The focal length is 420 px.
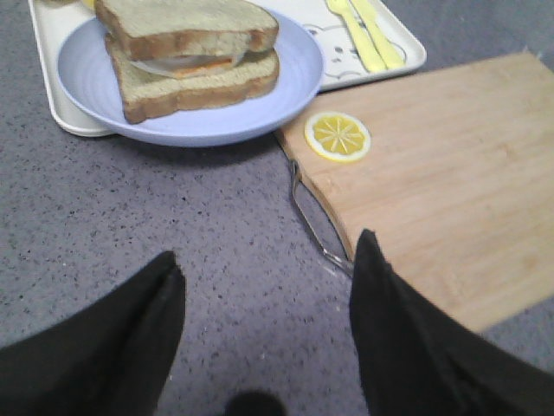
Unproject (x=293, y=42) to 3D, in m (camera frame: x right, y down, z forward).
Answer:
(0.016, -0.141, 0.413)

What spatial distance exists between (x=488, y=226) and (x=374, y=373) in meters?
0.269

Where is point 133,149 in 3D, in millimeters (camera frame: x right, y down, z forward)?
(-119, -32, 351)

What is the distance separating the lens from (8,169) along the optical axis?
324mm

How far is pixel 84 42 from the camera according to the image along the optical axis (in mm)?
375

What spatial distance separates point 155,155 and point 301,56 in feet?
0.543

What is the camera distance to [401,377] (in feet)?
0.287

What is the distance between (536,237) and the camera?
33.1cm

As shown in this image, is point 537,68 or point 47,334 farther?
point 537,68

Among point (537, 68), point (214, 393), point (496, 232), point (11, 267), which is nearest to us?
point (214, 393)

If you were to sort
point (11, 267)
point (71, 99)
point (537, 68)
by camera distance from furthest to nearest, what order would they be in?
point (537, 68)
point (71, 99)
point (11, 267)

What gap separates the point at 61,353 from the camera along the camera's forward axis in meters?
0.068

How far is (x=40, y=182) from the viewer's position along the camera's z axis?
1.054ft

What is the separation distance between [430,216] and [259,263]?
13.8 cm

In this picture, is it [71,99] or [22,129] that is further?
[22,129]

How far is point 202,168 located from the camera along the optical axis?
1.144ft

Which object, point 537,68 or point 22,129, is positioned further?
point 537,68

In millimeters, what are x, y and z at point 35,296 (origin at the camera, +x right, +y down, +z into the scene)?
(-154, 68, 272)

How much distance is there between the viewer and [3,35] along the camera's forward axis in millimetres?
412

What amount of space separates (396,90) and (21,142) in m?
0.333

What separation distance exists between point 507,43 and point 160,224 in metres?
0.469

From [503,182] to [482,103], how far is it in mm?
98

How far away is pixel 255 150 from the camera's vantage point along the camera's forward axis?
0.368 meters
